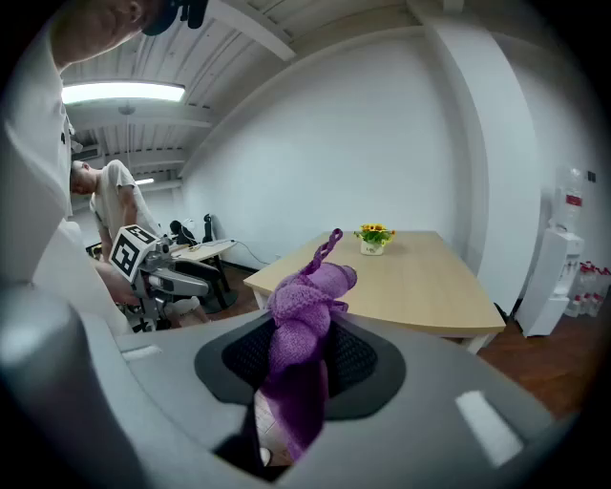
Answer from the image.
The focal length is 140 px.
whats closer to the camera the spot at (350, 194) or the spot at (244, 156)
spot at (350, 194)
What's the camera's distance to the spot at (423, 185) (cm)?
82
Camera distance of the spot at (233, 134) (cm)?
170
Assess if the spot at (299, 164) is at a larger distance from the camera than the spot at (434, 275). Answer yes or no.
yes
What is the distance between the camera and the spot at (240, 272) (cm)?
241
